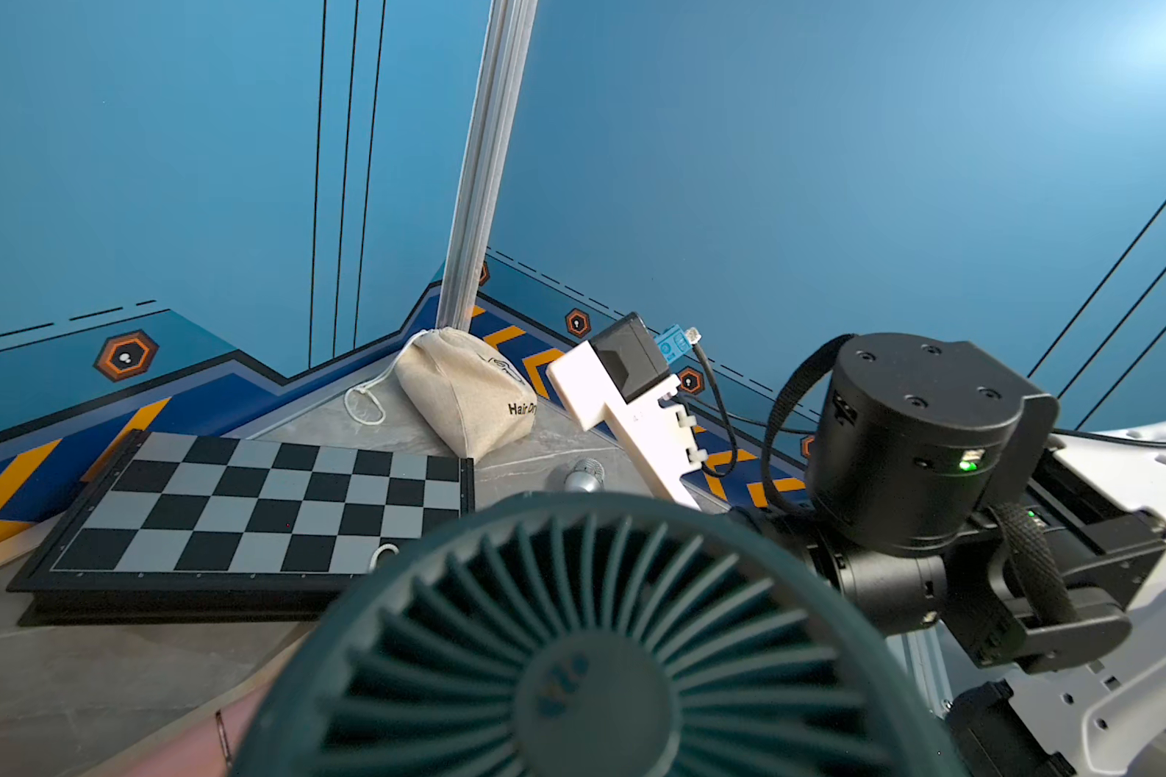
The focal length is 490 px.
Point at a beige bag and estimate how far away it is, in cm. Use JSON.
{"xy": [469, 392], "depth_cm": 62.4}
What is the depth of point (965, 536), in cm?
18.9
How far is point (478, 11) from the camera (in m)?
0.636
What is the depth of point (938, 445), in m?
0.158
